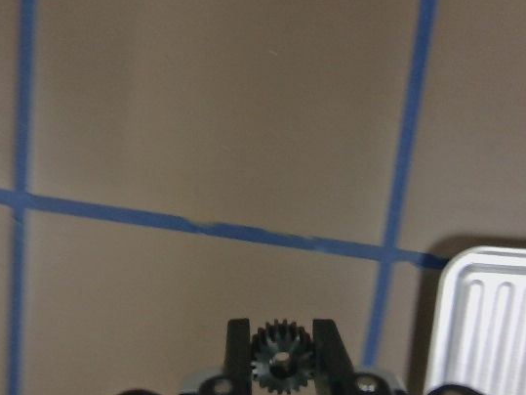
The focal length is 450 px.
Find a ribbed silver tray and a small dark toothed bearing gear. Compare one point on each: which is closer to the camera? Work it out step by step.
Ribbed silver tray: pixel (494, 343), depth ≈ 31.1 cm
Small dark toothed bearing gear: pixel (281, 345), depth ≈ 14.6 cm
Comparison: 14.6 < 31.1
Closer: small dark toothed bearing gear
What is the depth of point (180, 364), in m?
0.31
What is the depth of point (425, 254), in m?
0.30
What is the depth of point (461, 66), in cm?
28.1
